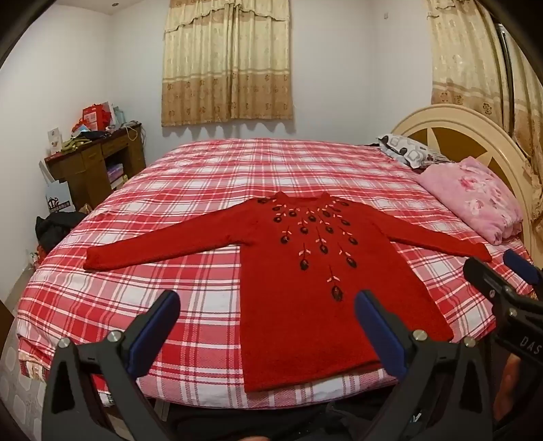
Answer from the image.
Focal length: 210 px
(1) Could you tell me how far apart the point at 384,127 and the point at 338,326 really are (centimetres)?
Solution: 217.5
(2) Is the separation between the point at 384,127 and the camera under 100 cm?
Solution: No.
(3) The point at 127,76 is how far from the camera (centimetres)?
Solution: 160.8
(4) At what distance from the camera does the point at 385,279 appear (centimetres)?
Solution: 34.3
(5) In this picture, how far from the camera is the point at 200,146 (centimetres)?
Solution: 124.0
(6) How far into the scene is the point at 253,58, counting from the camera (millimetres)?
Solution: 1697
